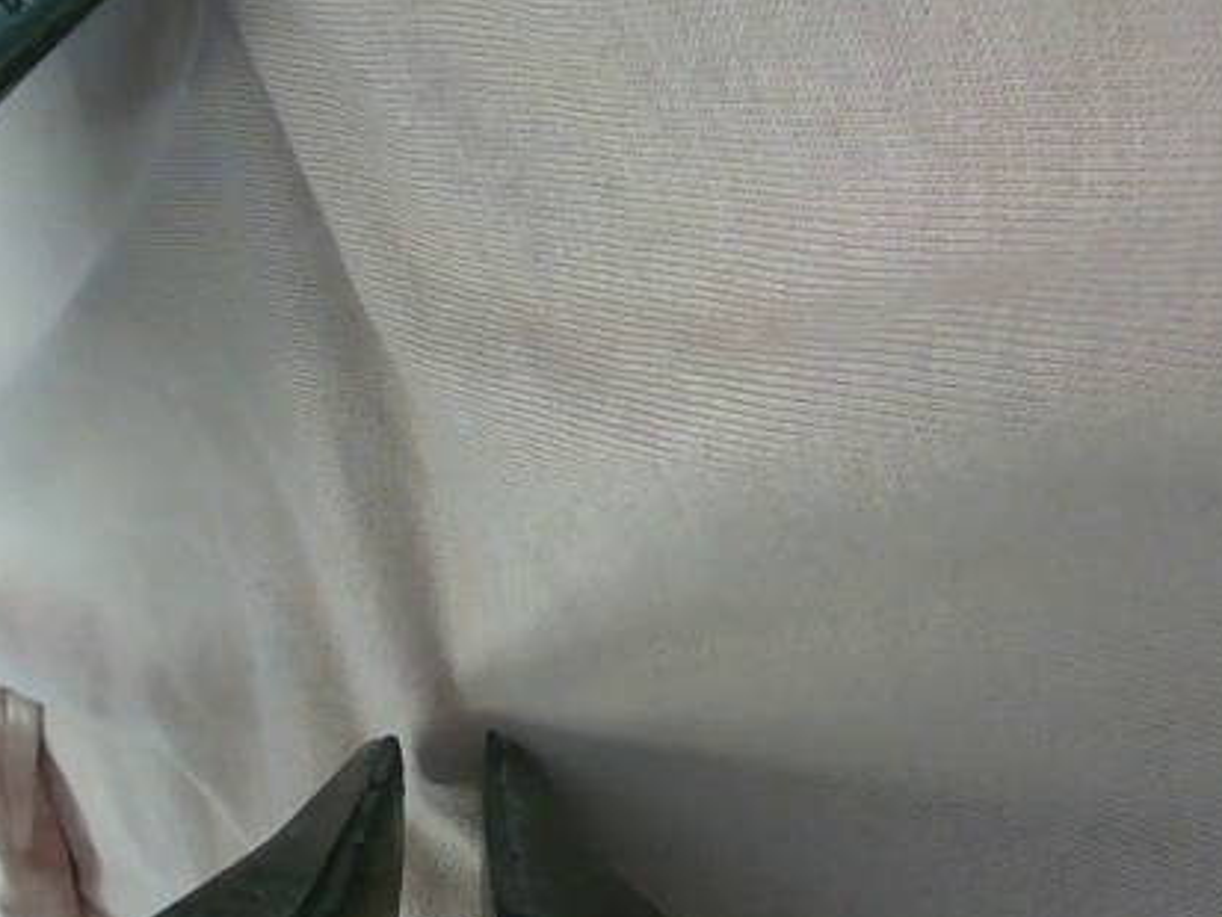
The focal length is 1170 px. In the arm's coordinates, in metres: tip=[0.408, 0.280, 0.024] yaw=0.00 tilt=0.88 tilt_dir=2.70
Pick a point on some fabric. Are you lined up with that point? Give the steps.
Fabric: pixel (797, 371)
Where the gripper would land, going straight down: (460, 757)
Offset right in the image ≈ 0.042 m
Offset up in the image ≈ 0.062 m
Image right, in the arm's axes = (cos(yaw), sin(yaw)) = (cos(0.00), sin(0.00)) = (1.000, 0.000)
Image up, in the arm's axes = (-sin(yaw), cos(yaw)) = (0.000, 1.000)
Move = offset right × image right + offset up × image up = 0.042 × (1.000, 0.000) + 0.062 × (0.000, 1.000) = (0.042, 0.062) m
Target = tip + move = (0.408, 0.280) + (0.042, 0.062) = (0.450, 0.342) m
Distance to move = √(0.042² + 0.062²) = 0.075 m
Lined up (within 0.02 m)? 0.075 ≥ 0.02, so no
